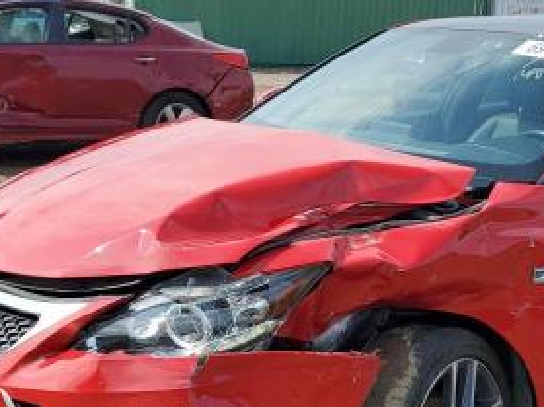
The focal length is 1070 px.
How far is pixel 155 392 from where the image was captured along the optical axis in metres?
2.50

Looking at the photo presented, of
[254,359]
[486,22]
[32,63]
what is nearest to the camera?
[254,359]

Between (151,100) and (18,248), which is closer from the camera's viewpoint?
(18,248)

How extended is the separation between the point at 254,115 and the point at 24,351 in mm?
1835

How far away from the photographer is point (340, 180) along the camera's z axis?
2981mm

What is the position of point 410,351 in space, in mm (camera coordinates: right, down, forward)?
(370, 397, 2823)

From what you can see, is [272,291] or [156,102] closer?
[272,291]

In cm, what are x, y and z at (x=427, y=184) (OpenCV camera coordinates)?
(45, -6, 304)

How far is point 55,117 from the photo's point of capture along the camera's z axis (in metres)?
10.0

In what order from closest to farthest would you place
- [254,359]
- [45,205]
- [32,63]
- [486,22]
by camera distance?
1. [254,359]
2. [45,205]
3. [486,22]
4. [32,63]

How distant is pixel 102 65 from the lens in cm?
1012

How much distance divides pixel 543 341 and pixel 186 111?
7.78 meters

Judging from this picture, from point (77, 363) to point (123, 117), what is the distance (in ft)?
25.8

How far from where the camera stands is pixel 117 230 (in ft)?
9.30

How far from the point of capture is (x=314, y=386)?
2636mm

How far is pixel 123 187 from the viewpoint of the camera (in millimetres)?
3164

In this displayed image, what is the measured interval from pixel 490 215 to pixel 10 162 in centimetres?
824

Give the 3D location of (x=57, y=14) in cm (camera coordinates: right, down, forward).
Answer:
(-191, -169, 998)

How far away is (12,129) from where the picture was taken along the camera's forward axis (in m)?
9.85

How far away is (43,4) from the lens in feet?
32.6

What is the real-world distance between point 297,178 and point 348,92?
4.11 ft

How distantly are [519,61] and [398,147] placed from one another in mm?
617
